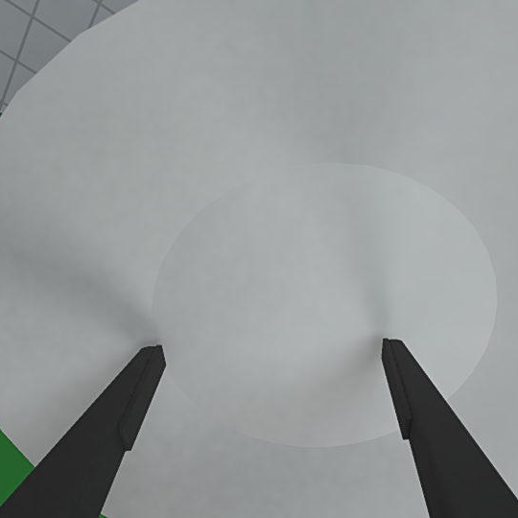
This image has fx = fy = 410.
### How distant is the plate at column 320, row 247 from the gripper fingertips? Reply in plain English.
About 4.0 cm from the plate at column 320, row 247.

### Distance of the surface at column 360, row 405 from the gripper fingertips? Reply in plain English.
It measures 4.5 cm.

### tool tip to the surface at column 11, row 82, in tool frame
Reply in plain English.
6.2 cm left, 8.2 cm up and 0.8 cm forward, gripper frame.

